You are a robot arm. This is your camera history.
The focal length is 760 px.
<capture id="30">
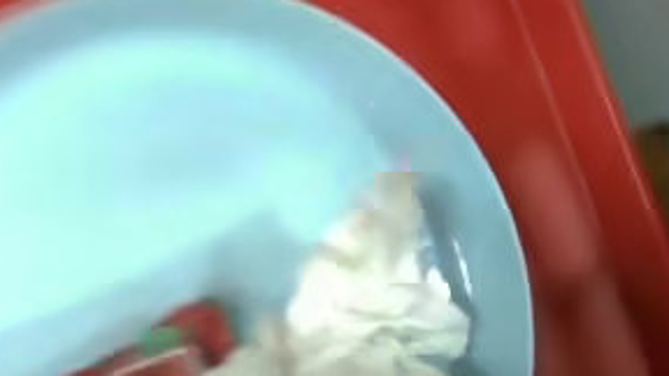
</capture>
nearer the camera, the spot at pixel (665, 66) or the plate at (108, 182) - the plate at (108, 182)
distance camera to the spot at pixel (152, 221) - 21.1 cm
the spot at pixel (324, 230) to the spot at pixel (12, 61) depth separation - 3.1 cm
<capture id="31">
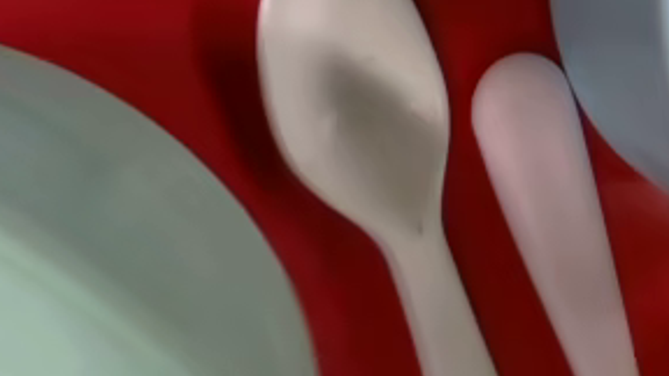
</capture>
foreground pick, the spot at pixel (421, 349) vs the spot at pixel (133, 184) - the spot at pixel (133, 184)
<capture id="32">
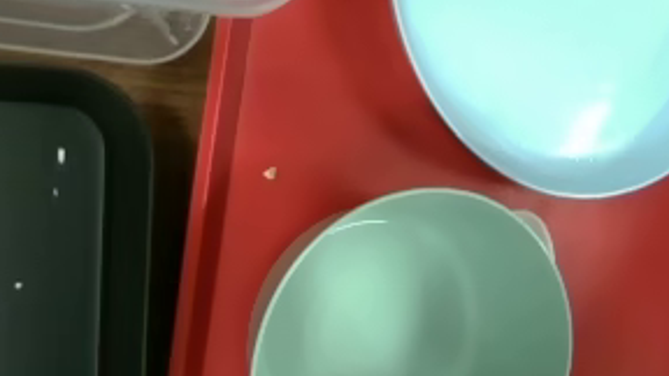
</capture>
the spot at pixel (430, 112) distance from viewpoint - 29.2 cm
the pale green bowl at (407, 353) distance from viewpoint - 29.8 cm
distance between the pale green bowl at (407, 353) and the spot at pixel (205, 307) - 8.4 cm
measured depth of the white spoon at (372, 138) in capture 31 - 14.1 cm
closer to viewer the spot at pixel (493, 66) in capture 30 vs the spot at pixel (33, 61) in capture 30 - the spot at pixel (33, 61) in capture 30
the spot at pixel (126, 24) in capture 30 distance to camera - 20.7 cm
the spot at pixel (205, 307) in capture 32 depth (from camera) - 26.6 cm
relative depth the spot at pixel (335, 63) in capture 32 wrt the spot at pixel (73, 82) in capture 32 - 5.2 cm
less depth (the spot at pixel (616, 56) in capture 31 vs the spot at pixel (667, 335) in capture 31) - the spot at pixel (616, 56) in capture 31
